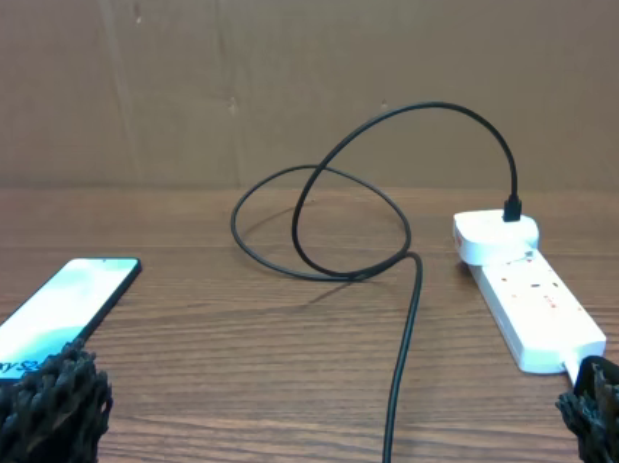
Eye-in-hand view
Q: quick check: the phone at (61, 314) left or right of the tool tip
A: Looks like left.
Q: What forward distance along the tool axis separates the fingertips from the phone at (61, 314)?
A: The phone at (61, 314): 9.6 in.
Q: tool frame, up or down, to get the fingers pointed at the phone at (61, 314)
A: Move the gripper down.
